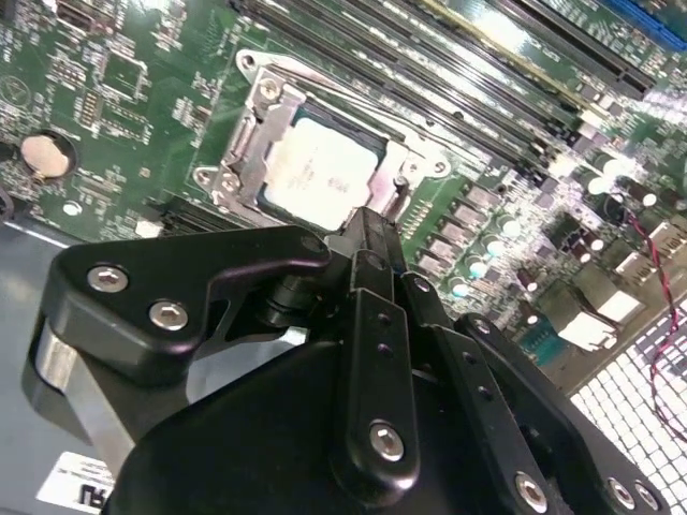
**what depth is the cpu located at (323,173) at
Tell me briefly.**
Maybe 19.1cm.

**How far away from the viewer does point (480,357) sit? Tell me briefly.**
Depth: 9.5cm.

**Which one is farther, camera-wise: point (607,277) or point (522,365)? Answer in a sentence.**
I'd go with point (607,277).

**the depth at point (455,310)? Tell me briefly.**
About 23.9cm.

**what depth is point (193,147) at
Answer in a sentence.**
That's 19.4cm.

**the depth at point (296,122)? Tell me briefly.**
Somewhere near 18.1cm.

**Depth estimate for point (471,31), please. Tell me briefly.**
Close to 16.7cm.

